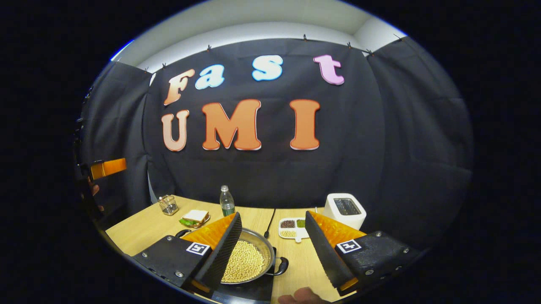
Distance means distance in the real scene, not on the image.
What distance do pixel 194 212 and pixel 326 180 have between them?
0.71 m

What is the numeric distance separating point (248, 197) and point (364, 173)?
694 millimetres

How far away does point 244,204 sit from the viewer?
0.76 metres

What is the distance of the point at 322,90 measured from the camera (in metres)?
0.60

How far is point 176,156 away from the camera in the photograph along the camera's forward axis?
0.74 metres

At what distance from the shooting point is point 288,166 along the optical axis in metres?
0.69

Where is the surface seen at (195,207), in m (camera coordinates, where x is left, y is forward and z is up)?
(0.445, 0.652, -0.356)

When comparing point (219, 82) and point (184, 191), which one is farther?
point (184, 191)

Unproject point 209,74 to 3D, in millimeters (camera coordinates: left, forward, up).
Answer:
(379, 631, 560)

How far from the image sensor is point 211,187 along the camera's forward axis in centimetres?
75.3

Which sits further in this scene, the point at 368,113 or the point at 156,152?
the point at 156,152

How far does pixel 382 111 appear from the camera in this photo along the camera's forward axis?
56.5 cm

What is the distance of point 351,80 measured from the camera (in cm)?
57.2

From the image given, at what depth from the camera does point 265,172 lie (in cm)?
70.4

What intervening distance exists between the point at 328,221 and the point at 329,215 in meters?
0.39

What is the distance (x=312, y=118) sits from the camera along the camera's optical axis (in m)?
0.63

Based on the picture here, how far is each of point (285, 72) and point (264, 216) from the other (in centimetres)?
86.4

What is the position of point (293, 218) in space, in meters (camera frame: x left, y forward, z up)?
(-0.099, 0.548, -0.328)

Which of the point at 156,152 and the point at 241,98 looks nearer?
the point at 241,98

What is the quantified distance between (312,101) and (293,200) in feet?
2.01

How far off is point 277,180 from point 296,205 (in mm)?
212
